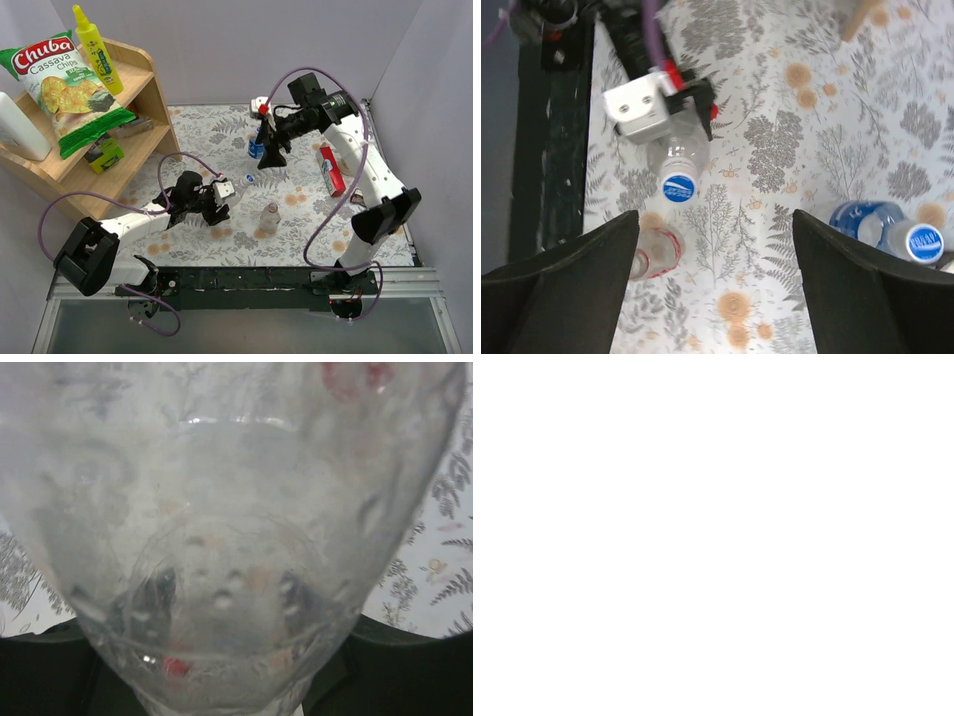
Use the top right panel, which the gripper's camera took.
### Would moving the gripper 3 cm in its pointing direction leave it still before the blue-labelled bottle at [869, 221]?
yes

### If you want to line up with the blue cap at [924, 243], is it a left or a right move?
right

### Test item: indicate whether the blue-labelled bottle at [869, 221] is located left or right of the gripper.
Right, I think.

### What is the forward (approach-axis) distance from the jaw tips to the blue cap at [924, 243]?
Still 0.9 in.

